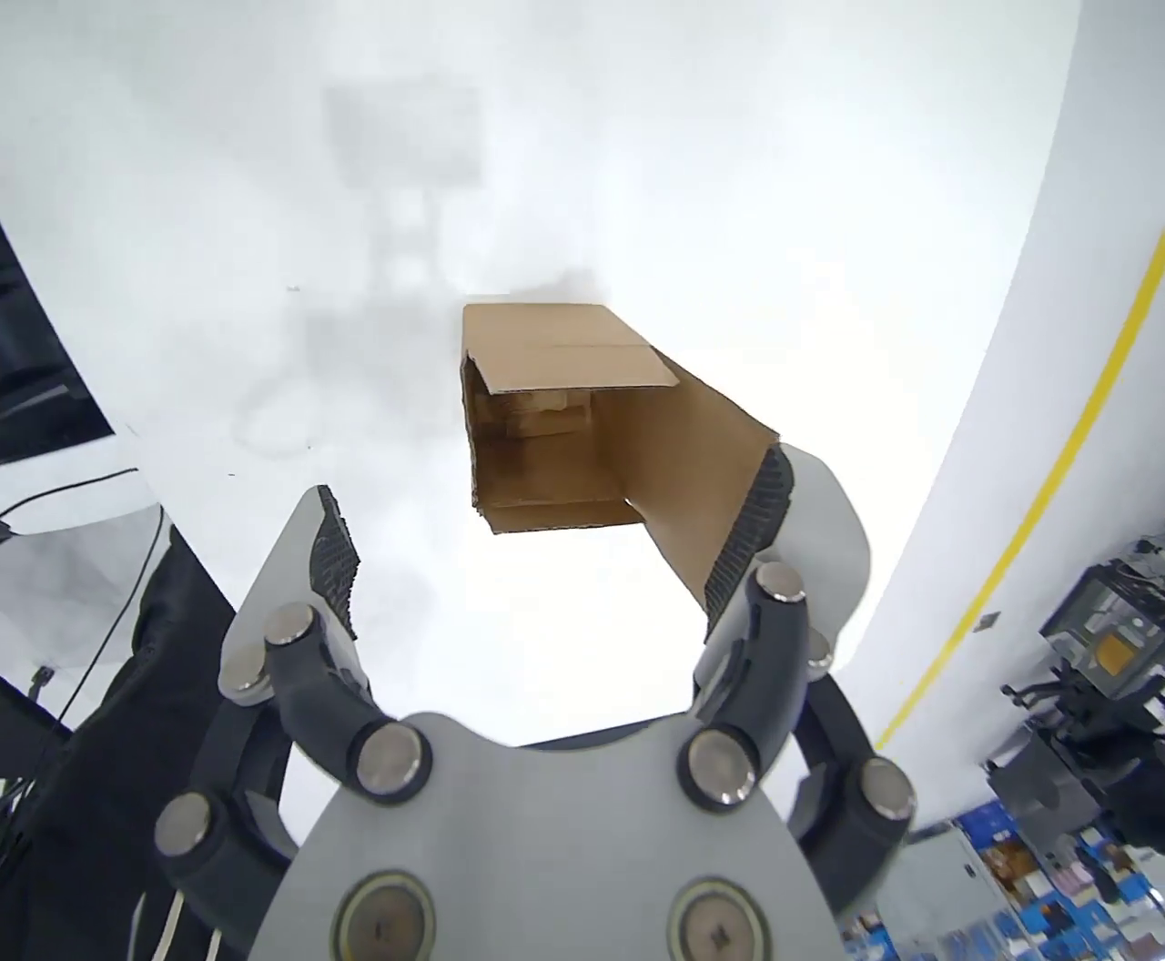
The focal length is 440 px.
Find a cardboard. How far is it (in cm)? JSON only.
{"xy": [584, 425], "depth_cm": 27.5}
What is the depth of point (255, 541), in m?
0.30
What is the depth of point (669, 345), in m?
0.28
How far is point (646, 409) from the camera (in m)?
0.19
